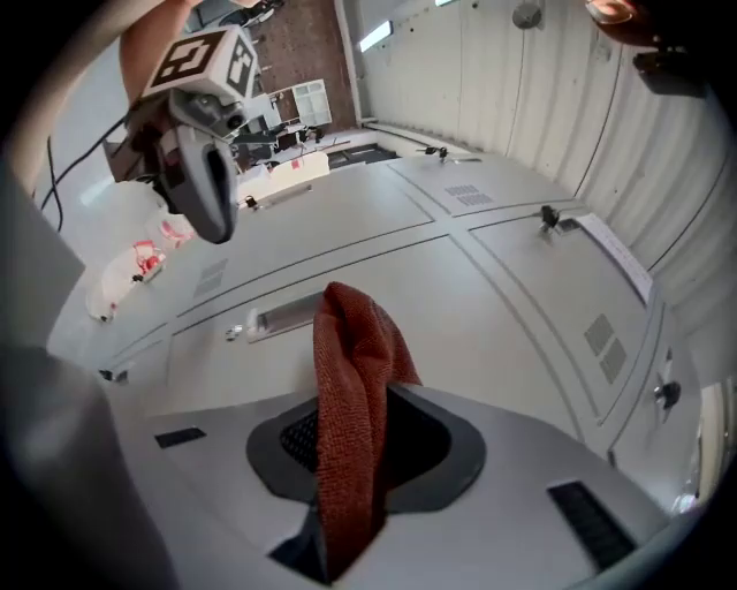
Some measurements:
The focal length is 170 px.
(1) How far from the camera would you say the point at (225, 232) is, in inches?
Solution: 4.7 in
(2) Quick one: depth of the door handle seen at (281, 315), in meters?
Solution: 0.166 m
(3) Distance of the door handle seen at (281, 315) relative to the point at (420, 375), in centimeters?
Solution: 14.1 cm
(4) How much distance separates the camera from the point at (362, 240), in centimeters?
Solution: 20.9 cm
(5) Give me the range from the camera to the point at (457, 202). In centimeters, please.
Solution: 23.7 cm
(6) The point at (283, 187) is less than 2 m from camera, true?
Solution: yes
